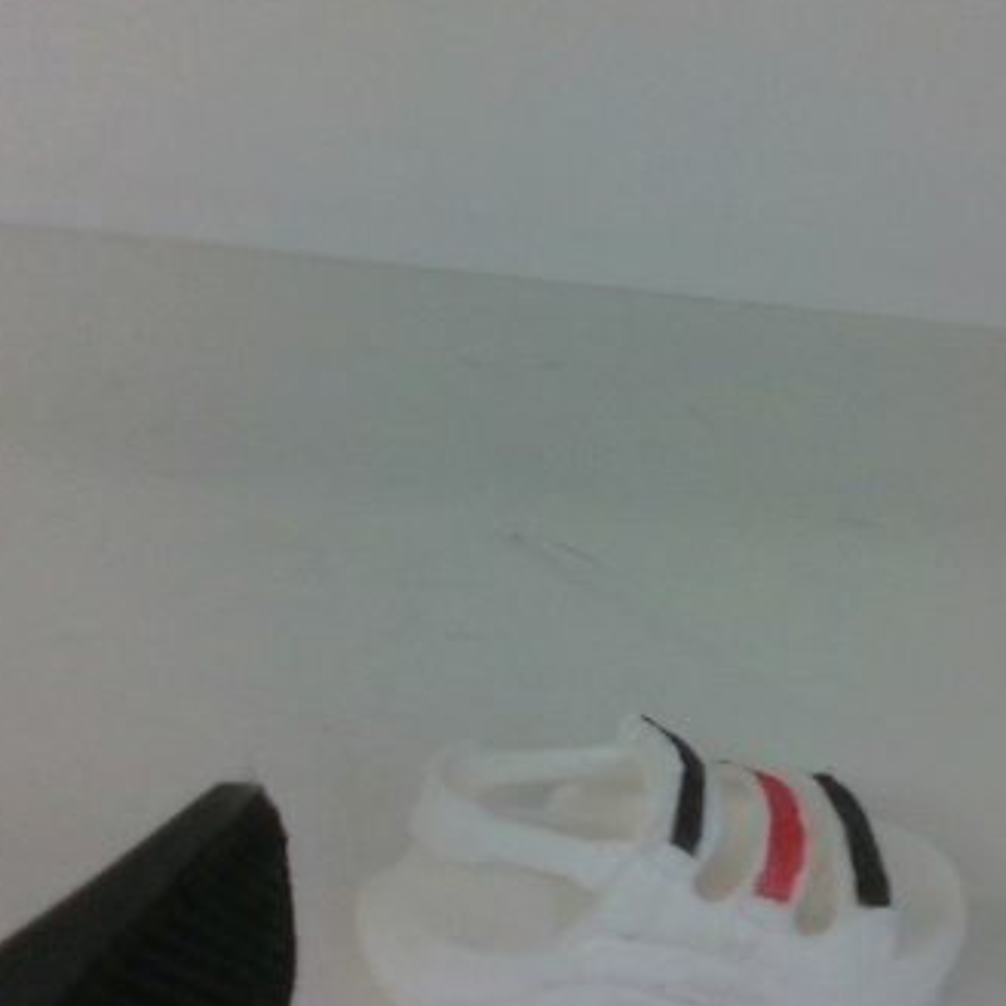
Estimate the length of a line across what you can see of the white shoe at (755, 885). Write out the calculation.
Physical span ≈ 14.0 cm
Edges: (376, 874), (962, 892)
Span in pixels = sqrt((962 - 376)^2 + (892 - 874)^2) = 586 px
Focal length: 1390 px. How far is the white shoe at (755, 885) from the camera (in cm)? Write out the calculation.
Depth = focal length * physical span / span in pixels = 1390 * 14.0 / 586 = 33.2 cm
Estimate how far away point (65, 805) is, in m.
0.34
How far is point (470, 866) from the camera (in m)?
0.33
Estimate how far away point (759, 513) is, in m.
0.49
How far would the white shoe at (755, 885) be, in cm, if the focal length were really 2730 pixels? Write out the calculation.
Depth = focal length * physical span / span in pixels = 2730 * 14.0 / 586 = 65.2 cm
